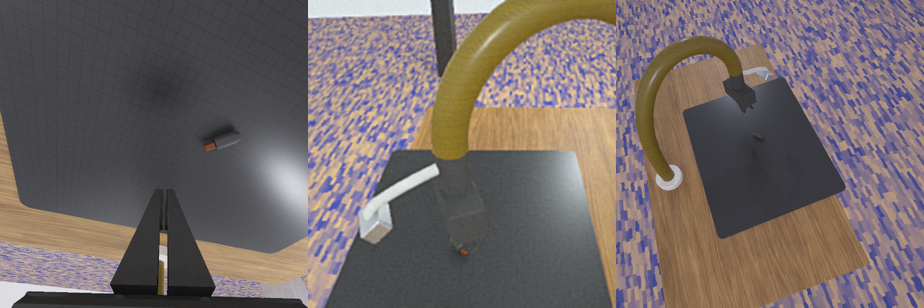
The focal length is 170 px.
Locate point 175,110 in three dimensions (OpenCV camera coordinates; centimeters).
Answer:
(2.5, -4.8, 18.2)

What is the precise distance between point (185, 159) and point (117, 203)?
14.5 centimetres

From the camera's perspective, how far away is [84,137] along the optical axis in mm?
210

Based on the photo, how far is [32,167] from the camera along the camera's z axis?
245mm

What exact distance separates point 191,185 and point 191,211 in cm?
6.9

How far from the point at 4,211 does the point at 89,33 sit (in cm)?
34.3

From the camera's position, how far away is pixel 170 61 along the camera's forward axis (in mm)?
153

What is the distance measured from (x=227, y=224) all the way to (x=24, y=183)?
0.36 m

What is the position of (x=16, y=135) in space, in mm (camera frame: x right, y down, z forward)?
(-164, -22, 213)

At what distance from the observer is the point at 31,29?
0.478 ft

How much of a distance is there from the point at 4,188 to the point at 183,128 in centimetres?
29.4

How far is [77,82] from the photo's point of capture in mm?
170

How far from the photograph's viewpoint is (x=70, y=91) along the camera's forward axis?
17.6 centimetres

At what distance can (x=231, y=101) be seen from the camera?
172mm

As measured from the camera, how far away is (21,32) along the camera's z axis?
0.484 feet

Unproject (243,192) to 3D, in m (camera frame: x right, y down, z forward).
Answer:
(0.145, 0.061, 0.260)

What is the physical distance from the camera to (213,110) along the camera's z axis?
17.9cm
